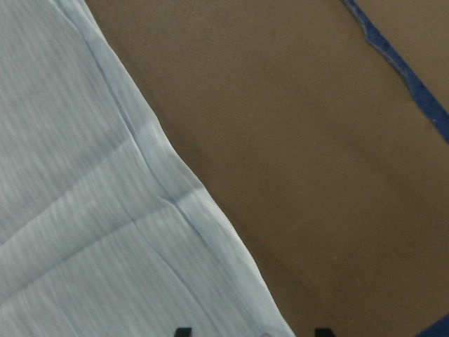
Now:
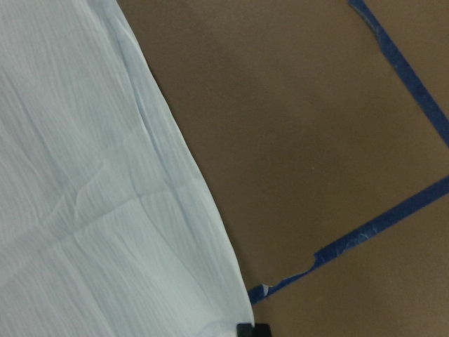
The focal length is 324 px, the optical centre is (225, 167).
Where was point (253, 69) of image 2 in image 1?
[248, 122]
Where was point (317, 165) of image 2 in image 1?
[340, 252]
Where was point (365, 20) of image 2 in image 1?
[389, 61]
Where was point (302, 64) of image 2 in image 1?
[311, 116]
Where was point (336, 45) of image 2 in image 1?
[355, 92]
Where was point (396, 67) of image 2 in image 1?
[434, 120]
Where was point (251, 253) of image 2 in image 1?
out of view
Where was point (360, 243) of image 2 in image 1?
out of view
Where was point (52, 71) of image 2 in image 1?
out of view
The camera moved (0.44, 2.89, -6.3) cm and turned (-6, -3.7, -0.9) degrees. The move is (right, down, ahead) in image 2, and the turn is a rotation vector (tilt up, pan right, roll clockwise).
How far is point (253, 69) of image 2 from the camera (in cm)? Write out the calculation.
Match in image 1: (248, 122)
Lens distortion: small
Without the rotation = (248, 122) rotated by (6, 3.7, 0.9) degrees = (271, 87)
Parallax in x = 271 - 253 = 18 px
Pixels from centre = 271 - 225 = 46 px
Depth = (focal length * move right - pixels from centre * move ahead) / parallax = (324 * 0.44 - 46 * (-6.3)) / 18 = (142.56 - (-289.8)) / 18 = 432.36 / 18 = 24.0 cm
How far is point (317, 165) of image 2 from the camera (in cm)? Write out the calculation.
Match in image 1: (340, 252)
Lens distortion: small
Without the rotation = (340, 252) rotated by (6, 3.7, 0.9) degrees = (360, 220)
Parallax in y = 220 - 165 = 55 px
Pixels from centre = 220 - 167 = 53 px
Depth = (focal length * move down - pixels from centre * move ahead) / parallax = (324 * 2.89 - 53 * (-6.3)) / 55 = (936.36 - (-333.9)) / 55 = 1270.26 / 55 = 23.1 cm
